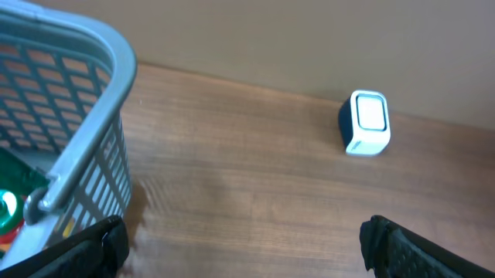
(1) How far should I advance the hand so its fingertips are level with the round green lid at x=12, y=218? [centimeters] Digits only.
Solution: 15.2
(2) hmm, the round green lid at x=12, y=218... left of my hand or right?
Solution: left
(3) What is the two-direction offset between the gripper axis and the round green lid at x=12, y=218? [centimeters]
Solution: left: 27.9; down: 14.2
